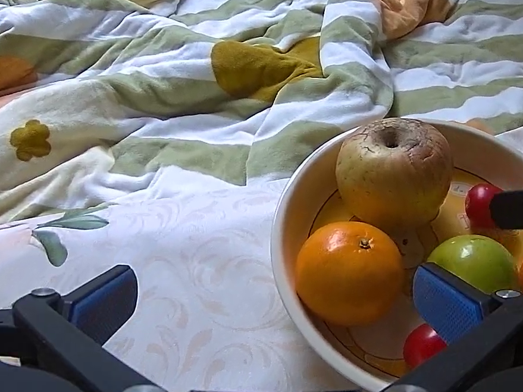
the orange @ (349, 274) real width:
6 cm
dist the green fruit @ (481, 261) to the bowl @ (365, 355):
8 cm
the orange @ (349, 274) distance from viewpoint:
21 cm
